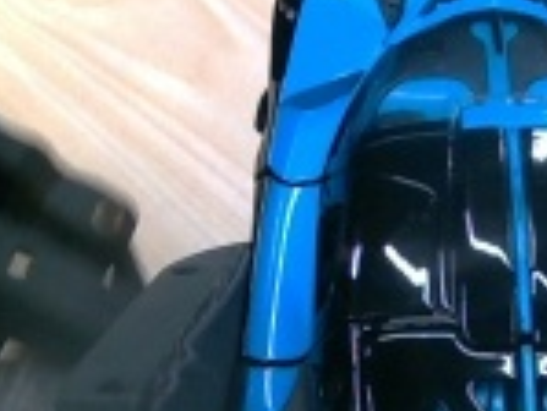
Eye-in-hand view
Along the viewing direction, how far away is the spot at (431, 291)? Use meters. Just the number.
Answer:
0.075
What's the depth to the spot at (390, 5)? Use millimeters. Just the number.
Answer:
93
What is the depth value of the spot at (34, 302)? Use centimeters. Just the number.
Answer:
13.4
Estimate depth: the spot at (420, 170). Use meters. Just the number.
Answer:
0.081
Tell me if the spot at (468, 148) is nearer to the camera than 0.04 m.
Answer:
no
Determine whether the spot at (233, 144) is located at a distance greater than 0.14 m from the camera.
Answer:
yes
